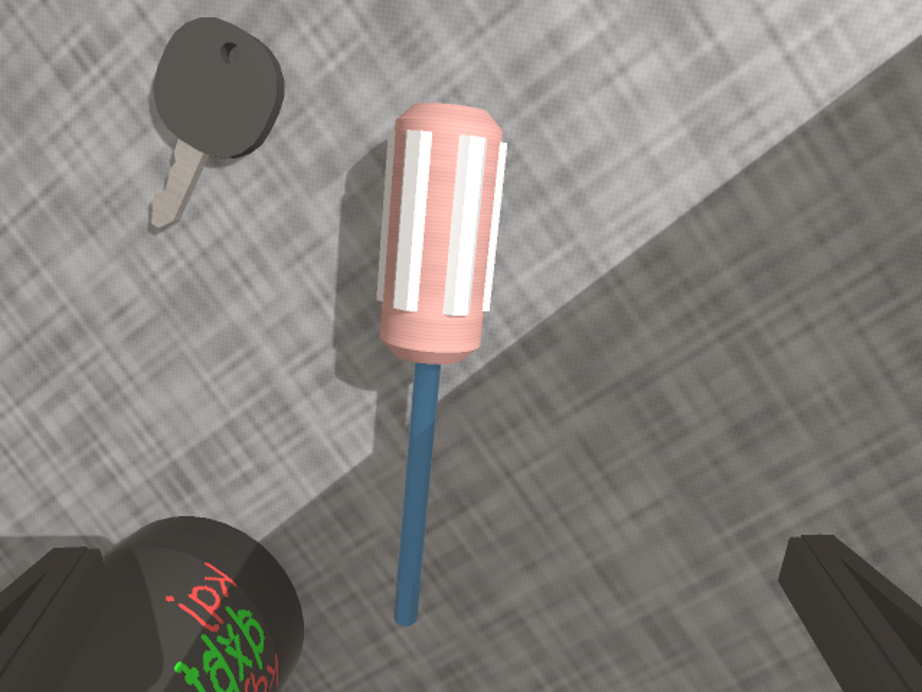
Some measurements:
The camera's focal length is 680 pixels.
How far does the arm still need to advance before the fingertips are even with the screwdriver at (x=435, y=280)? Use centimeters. Approx. 4.3 centimeters
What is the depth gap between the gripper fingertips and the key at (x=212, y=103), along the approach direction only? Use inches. Approx. 2.9 inches
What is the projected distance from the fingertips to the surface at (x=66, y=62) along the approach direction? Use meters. Approx. 0.086 meters
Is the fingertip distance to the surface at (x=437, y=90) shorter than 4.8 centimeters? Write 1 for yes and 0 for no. 0
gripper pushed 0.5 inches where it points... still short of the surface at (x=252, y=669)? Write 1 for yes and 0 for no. 1
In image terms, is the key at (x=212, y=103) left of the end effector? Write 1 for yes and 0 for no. 1
